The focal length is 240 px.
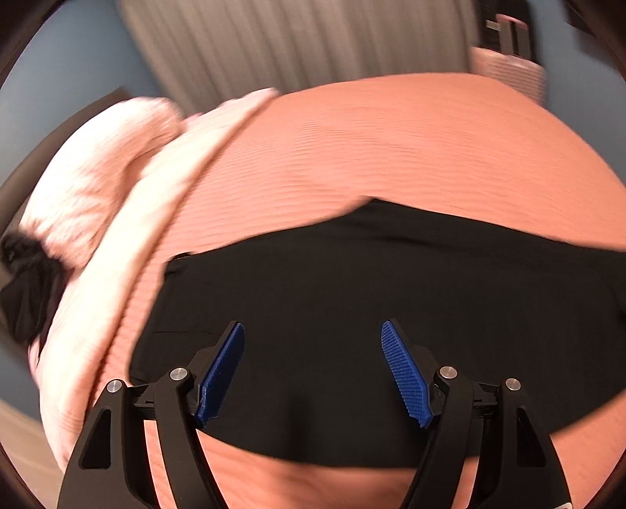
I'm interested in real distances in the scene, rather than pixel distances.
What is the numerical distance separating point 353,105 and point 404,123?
216 millimetres

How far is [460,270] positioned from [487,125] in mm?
411

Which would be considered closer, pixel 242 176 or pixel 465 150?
pixel 465 150

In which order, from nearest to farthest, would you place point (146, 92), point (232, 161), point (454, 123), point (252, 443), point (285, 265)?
point (252, 443), point (285, 265), point (454, 123), point (232, 161), point (146, 92)

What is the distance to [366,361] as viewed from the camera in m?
0.186

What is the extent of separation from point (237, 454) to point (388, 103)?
0.751m

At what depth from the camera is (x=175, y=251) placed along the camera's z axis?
0.365m

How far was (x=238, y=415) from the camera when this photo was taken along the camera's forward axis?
18.9cm

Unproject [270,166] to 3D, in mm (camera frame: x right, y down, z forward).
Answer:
(-86, -192, 439)

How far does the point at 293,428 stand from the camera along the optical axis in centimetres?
17.2

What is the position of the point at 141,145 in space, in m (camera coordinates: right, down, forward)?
(-0.616, -0.421, 0.612)

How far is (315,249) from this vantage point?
0.259 metres

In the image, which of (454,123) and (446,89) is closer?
(454,123)

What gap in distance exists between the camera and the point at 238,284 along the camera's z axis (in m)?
0.256

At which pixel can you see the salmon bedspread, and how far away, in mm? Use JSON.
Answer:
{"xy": [391, 149], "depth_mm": 366}

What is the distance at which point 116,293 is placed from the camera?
0.316 meters

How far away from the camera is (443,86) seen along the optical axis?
1.871ft

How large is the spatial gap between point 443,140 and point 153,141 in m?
0.944

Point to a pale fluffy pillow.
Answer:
(98, 172)
